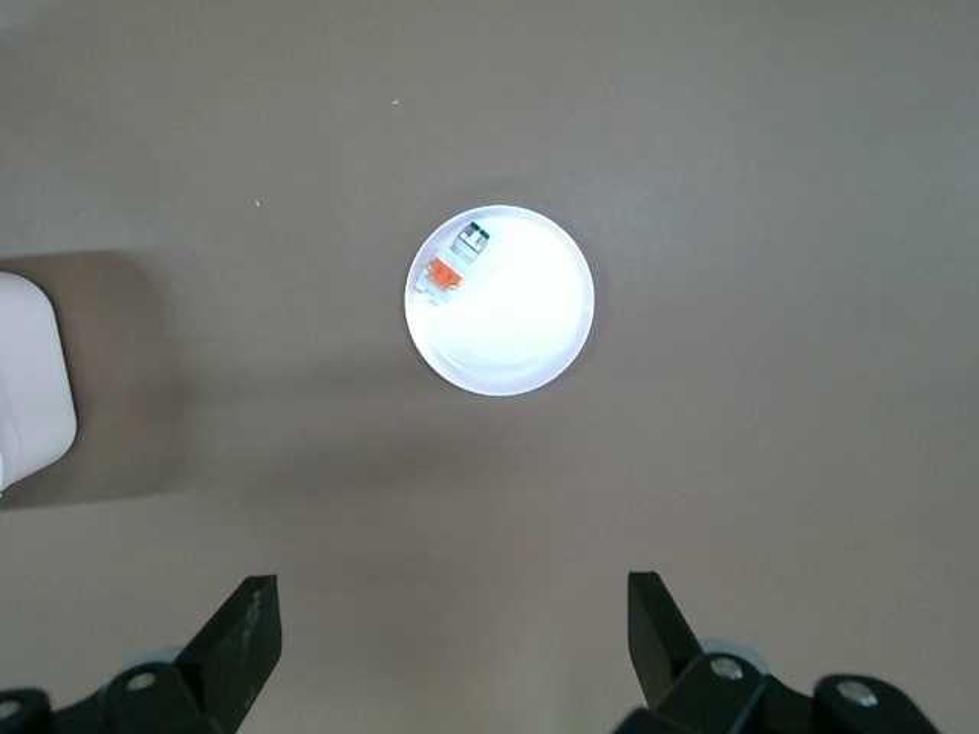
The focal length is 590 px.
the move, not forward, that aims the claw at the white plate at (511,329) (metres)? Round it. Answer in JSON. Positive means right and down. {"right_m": 0.03, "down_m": -0.05}
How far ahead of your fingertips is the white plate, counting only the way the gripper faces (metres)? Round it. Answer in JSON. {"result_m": 0.44}
